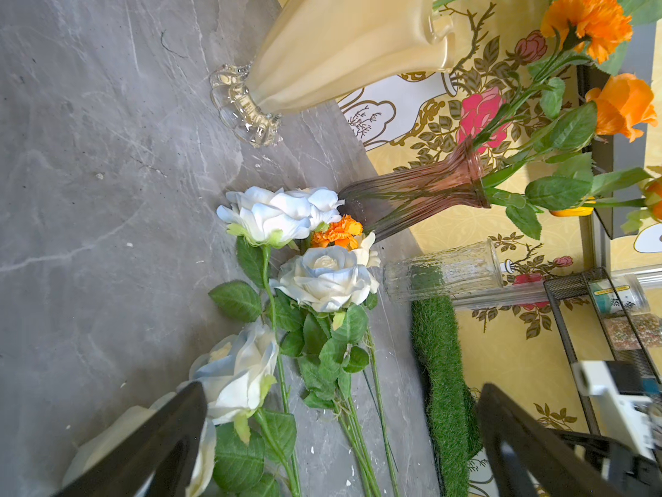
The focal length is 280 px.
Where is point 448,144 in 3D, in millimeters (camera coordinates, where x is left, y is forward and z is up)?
(-259, 600, 216)

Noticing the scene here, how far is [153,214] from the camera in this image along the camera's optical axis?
8.99 inches

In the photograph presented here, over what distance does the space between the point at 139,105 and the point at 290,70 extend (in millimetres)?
135

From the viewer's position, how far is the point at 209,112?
0.968ft

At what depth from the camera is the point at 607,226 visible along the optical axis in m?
0.495

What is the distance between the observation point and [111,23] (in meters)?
0.233

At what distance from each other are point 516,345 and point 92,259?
964mm

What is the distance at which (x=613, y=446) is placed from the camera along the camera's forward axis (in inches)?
9.32

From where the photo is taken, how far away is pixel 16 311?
0.526 feet

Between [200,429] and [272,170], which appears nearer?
[200,429]

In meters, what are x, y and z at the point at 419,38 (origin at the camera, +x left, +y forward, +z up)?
(-0.064, 0.193, 0.141)

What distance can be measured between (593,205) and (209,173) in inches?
15.97

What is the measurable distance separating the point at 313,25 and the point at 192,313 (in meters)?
0.246

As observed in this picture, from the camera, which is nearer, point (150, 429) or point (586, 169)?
point (150, 429)

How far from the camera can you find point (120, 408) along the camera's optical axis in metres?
0.187

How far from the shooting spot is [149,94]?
0.247 m

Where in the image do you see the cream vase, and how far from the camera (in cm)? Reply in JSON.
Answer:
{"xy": [337, 56], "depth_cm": 23.4}

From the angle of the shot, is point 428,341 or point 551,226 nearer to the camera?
point 428,341
